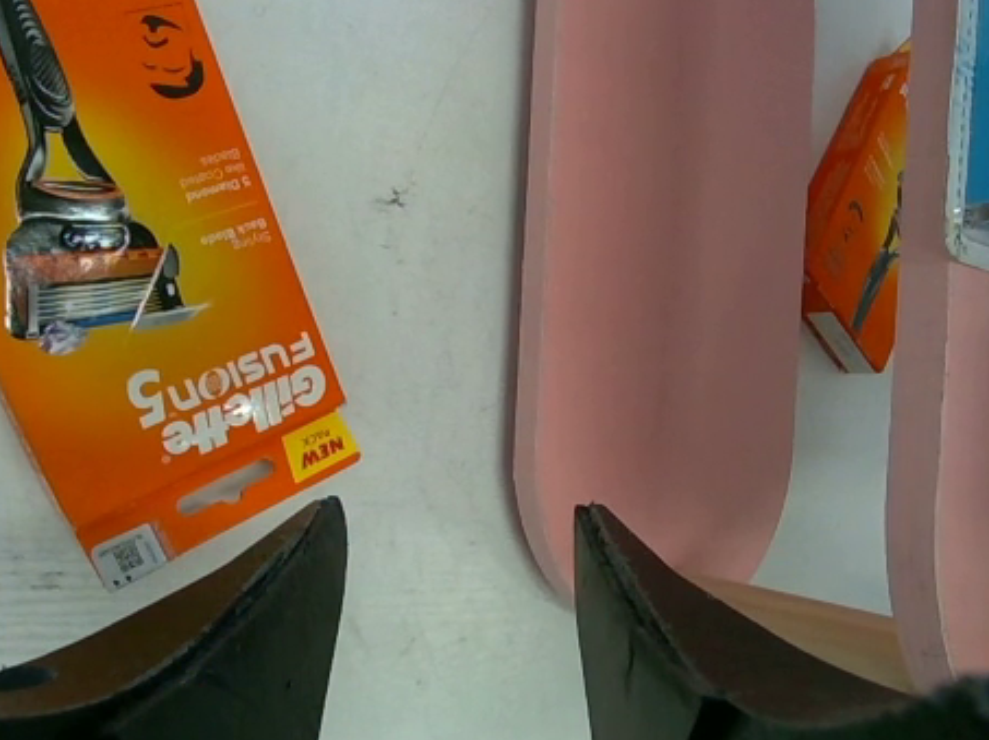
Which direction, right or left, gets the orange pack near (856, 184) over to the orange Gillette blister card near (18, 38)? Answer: left
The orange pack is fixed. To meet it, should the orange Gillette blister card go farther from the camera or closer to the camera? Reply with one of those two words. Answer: farther
